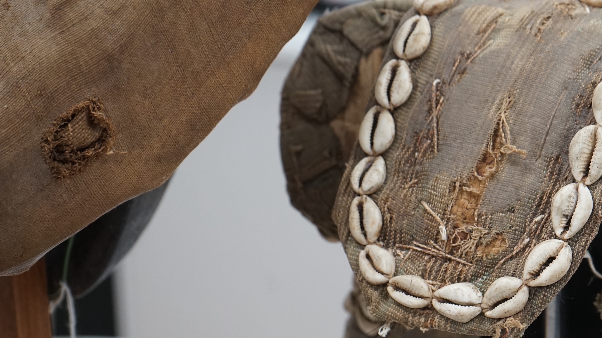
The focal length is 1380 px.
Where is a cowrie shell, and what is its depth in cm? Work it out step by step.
Position in the image: (590, 153)
Edge pixels: (582, 182), (598, 125)
Apparent span = sqrt((598 - 582)^2 + (182 - 125)^2) = 59 px
Physical span: about 1.7 cm
Distance from the camera = focal length * physical span / apparent span = 1380 * 1.7 / 59 = 39.8 cm
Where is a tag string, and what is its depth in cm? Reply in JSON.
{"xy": [71, 330], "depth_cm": 57.7}
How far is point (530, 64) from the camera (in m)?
0.42
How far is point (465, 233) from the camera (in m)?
0.40
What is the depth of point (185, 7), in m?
0.41
